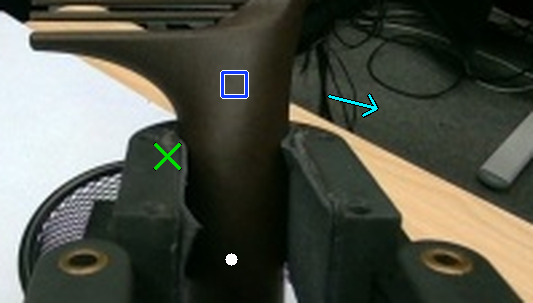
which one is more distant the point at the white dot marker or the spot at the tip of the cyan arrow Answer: the spot at the tip of the cyan arrow
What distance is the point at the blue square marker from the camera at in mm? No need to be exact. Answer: approx. 93 millimeters
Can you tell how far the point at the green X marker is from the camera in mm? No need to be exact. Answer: approx. 89 millimeters
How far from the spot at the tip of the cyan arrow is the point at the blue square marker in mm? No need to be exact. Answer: approx. 1517 millimeters
